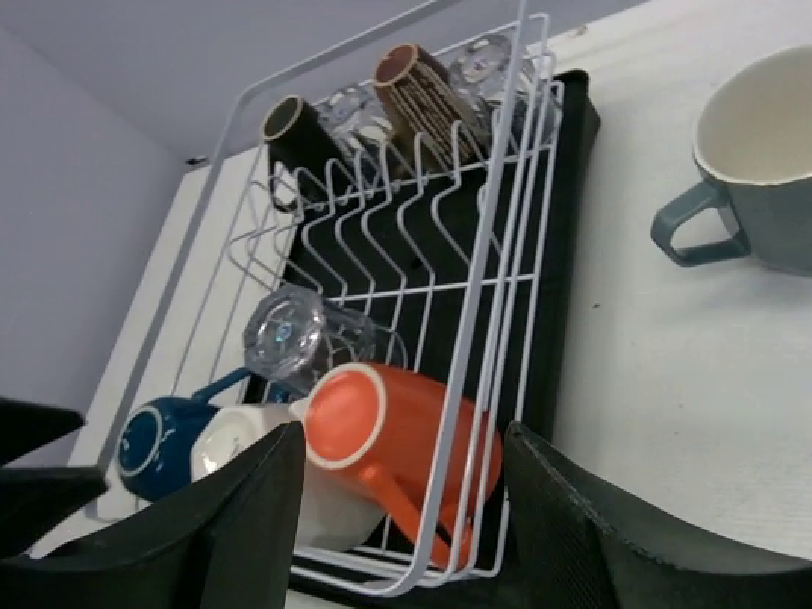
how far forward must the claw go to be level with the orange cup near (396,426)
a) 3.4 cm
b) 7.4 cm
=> b
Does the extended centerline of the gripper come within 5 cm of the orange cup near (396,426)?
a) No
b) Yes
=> a
